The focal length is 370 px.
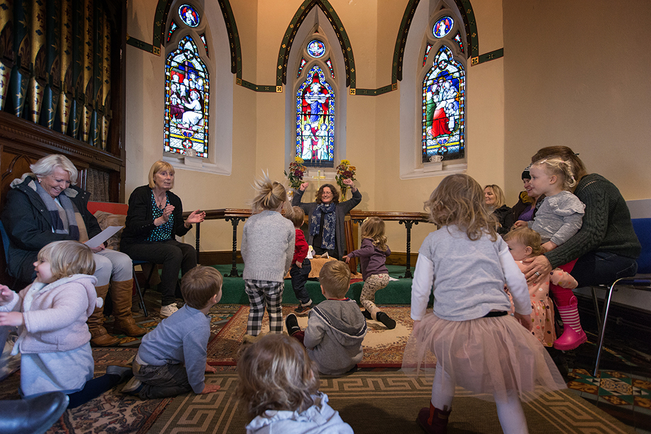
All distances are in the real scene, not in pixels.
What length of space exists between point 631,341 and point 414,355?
2.63 meters

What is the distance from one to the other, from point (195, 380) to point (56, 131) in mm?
2933

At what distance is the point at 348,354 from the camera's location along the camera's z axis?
2.34m

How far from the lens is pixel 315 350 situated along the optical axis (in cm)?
233

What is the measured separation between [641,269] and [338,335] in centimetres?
244

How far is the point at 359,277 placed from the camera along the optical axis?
4797 millimetres

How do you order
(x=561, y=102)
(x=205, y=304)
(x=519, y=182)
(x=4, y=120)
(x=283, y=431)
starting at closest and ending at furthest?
(x=283, y=431)
(x=205, y=304)
(x=4, y=120)
(x=561, y=102)
(x=519, y=182)

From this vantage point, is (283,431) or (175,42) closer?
(283,431)

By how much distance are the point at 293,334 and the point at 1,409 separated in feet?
6.09

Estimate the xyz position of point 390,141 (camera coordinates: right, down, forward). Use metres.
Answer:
(1.30, -1.50, 7.39)

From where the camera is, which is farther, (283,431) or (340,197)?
(340,197)

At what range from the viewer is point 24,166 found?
3.09 m

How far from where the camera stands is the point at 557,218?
260 centimetres

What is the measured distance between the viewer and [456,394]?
2.11 m

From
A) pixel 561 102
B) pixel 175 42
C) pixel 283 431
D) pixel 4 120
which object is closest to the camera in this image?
pixel 283 431

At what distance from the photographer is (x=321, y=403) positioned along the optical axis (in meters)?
1.10

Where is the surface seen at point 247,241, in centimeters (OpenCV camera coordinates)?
(-59, 18, 281)

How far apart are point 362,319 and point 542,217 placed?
1502 mm

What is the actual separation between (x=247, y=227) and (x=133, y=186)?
3.49 m

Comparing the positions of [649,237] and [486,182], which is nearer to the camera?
[649,237]

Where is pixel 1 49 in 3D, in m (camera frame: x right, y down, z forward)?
(-2.50, -1.29, 2.87)

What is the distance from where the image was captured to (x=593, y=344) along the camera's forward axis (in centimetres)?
304

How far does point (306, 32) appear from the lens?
7680 millimetres
